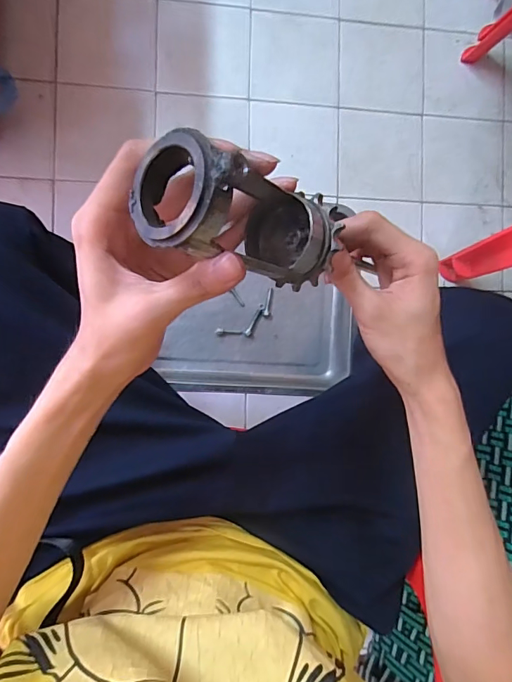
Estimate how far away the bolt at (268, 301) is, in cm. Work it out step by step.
Edges: (270, 287), (267, 319)
Actual size ≈ 5.1 cm
Size in the image = √((270 - 267)² + (319 - 287)²) = 32 px
Focal length ≈ 440 px
Distance = focal length · actual size / size in the image = 440 · 5.1 / 32 = 70.1 cm
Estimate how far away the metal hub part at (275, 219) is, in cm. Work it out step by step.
Edges: (137, 171), (328, 262)
Actual size ≈ 10.7 cm
Size in the image = √((328 - 137)² + (262 - 171)²) = 212 px
Distance = focal length · actual size / size in the image = 440 · 10.7 / 212 = 22.2 cm
